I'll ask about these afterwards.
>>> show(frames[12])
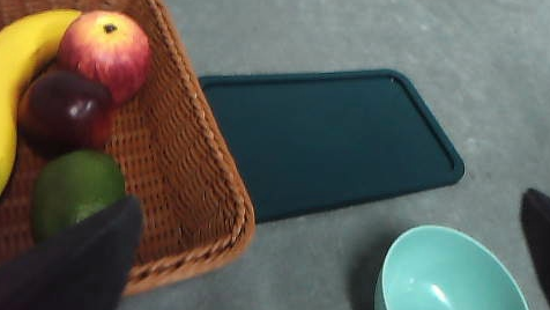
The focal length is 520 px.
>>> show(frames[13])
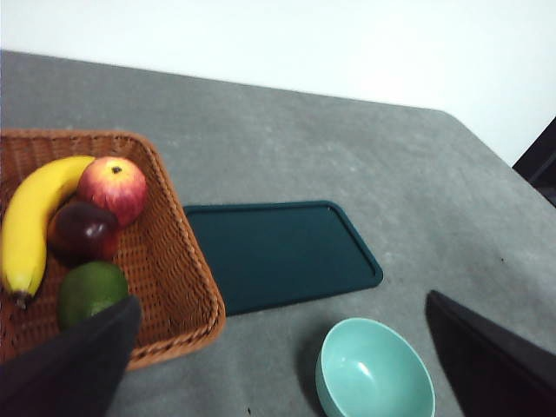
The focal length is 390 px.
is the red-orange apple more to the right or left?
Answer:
left
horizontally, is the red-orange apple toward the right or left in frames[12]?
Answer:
left
